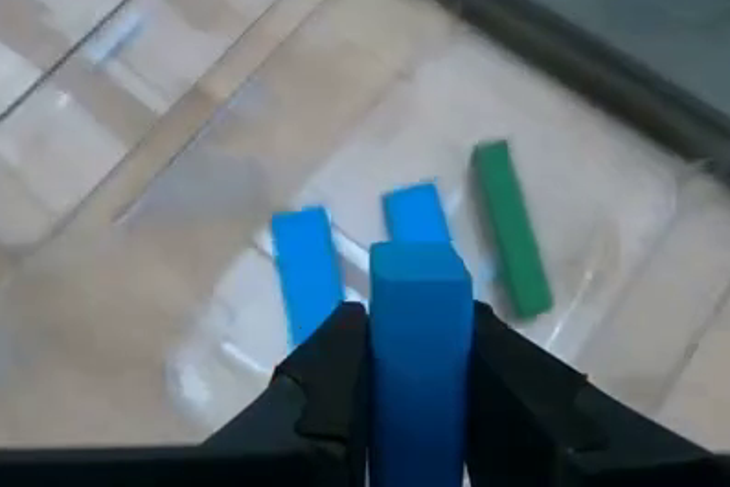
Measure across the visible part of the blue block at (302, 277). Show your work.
True span ~ 2.6 cm
Opposite edges: (279, 282), (339, 271)
Apparent span = sqrt((339 - 279)**2 + (282 - 271)**2) = 61 px
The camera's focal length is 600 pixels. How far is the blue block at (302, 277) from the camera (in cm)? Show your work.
Distance from the camera = focal length * true span / apparent span = 600 * 2.6 / 61 = 25.6 cm
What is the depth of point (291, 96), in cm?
30.2
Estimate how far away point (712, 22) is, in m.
0.28
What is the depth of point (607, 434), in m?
0.06
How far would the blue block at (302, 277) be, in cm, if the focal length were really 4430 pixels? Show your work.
Distance from the camera = focal length * true span / apparent span = 4430 * 2.6 / 61 = 188.8 cm
